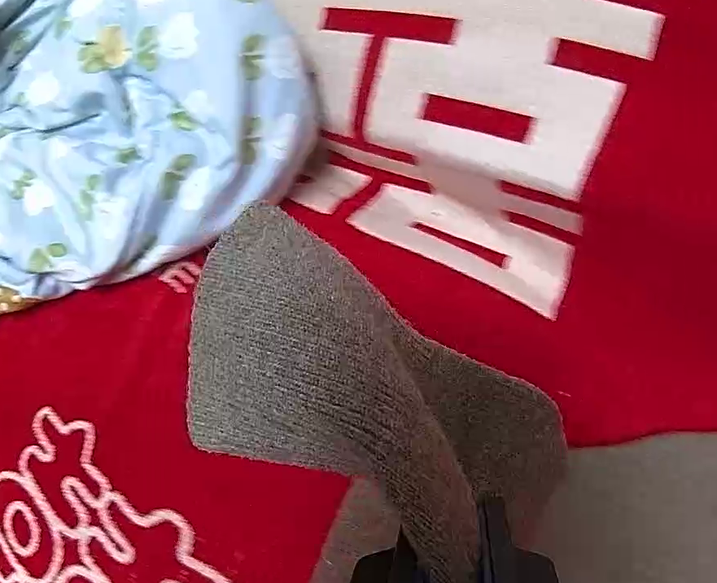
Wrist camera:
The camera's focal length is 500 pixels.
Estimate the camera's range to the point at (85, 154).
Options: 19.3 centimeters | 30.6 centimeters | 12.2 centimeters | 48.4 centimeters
30.6 centimeters
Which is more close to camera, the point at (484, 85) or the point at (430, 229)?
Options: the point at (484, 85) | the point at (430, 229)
the point at (484, 85)
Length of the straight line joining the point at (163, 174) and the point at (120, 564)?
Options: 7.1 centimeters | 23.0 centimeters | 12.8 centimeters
23.0 centimeters
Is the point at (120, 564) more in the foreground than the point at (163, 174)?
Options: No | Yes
Yes
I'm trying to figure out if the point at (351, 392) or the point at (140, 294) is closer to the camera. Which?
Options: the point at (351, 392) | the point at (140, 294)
the point at (351, 392)
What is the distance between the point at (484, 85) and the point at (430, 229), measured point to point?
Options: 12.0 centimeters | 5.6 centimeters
12.0 centimeters
